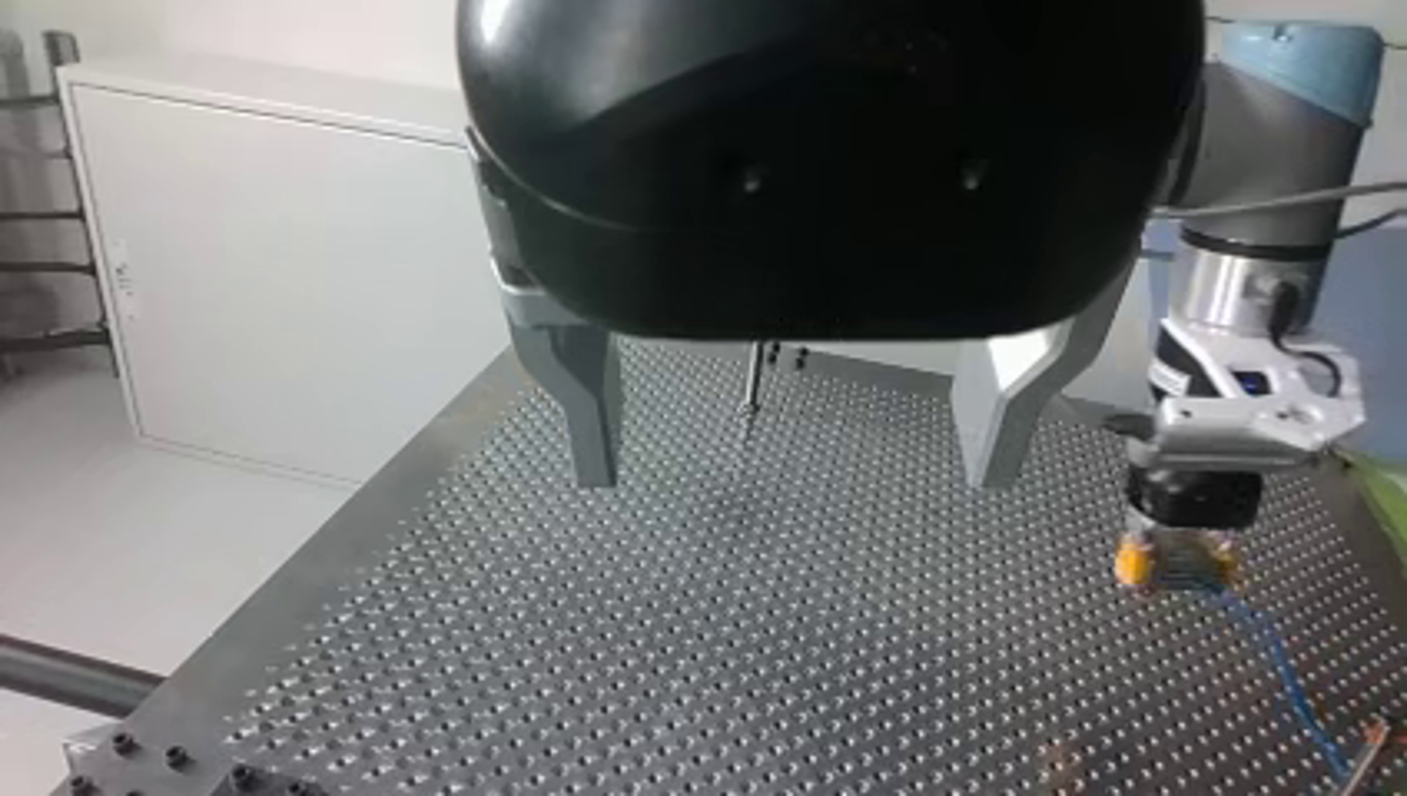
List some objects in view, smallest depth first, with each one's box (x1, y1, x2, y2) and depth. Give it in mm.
- thin metal rod: [743, 342, 767, 415]; 931 mm
- white metal cabinet: [70, 80, 508, 481]; 1753 mm
- black metal rack: [0, 30, 113, 355]; 1873 mm
- thin metal rod: [0, 328, 110, 355]; 2210 mm

